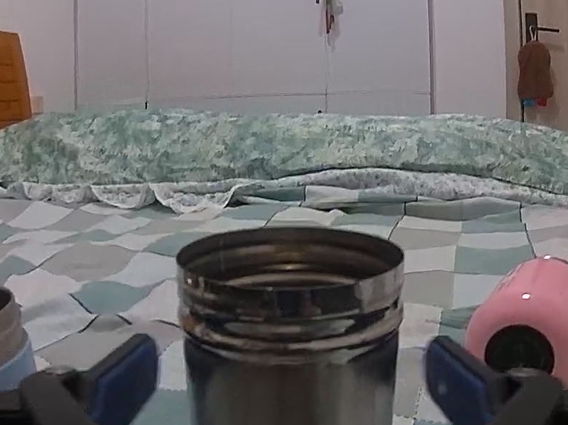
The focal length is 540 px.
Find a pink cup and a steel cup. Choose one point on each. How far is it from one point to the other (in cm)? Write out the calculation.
Pink cup: at (533, 321), depth ~ 30.0 cm
Steel cup: at (289, 357), depth ~ 12.5 cm
Offset across the image ~ 15.0 cm
Depth offset = 30.0 - 12.5 = 17.5 cm
Total distance = sqrt(offset across the image**2 + depth offset**2) = sqrt(15.0**2 + 17.5**2) = 23.0 cm
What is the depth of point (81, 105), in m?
2.562
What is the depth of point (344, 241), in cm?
14.7
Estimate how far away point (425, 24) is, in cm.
203.1
